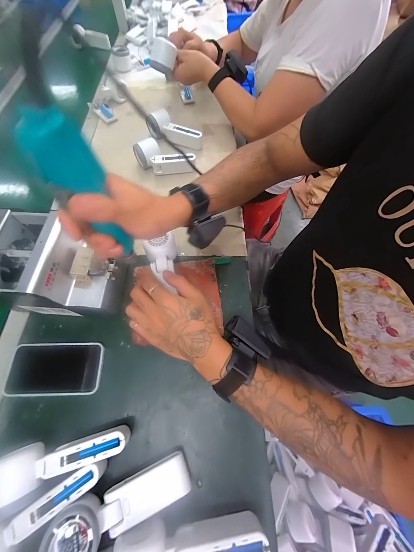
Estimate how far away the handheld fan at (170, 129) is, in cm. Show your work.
Edges: (148, 116), (201, 149)
Real span ≈ 16.7 cm
Span in pixels = √((201 - 148)² + (149 - 116)²) = 62 px
Focal length ≈ 210 px
Depth = focal length × real span / span in pixels = 210 × 16.7 / 62 = 56.6 cm
